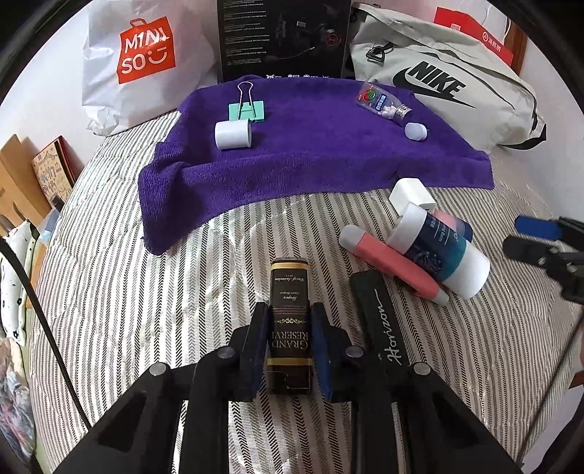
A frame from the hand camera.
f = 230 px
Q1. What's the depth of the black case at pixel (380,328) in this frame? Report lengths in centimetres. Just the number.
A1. 10.9

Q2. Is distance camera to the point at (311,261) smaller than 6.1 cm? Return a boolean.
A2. false

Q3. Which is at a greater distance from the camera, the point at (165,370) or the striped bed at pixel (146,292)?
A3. striped bed at pixel (146,292)

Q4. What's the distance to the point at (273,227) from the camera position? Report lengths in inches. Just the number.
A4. 6.1

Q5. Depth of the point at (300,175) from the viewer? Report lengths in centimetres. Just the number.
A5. 15.2

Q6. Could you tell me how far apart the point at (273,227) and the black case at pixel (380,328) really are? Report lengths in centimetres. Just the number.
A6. 9.6

